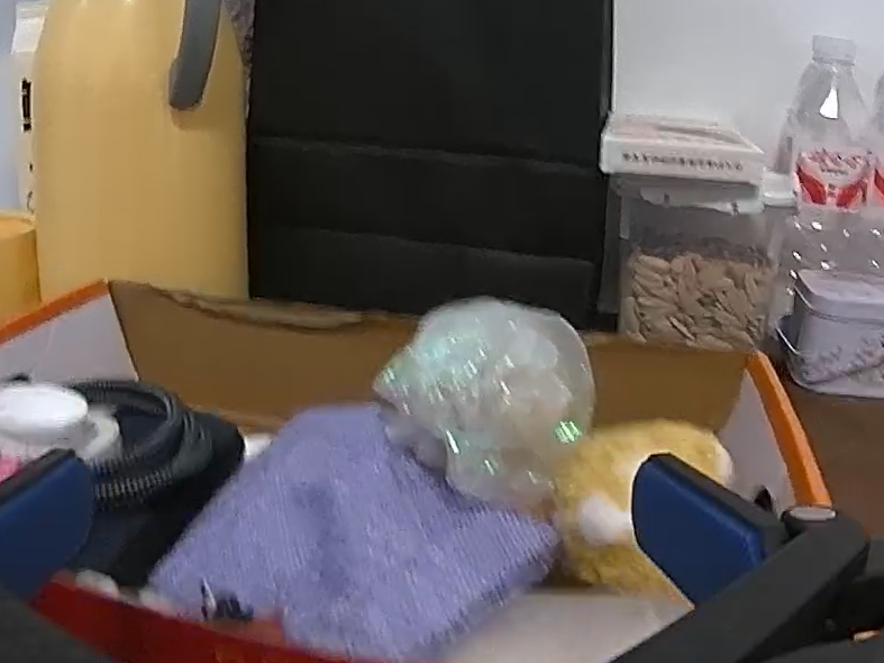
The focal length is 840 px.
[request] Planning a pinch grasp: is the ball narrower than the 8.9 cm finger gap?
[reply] Yes.
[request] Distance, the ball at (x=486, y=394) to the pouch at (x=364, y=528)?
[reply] 5.3 cm.
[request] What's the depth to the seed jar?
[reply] 49.4 cm.
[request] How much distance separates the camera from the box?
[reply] 25.9 cm.
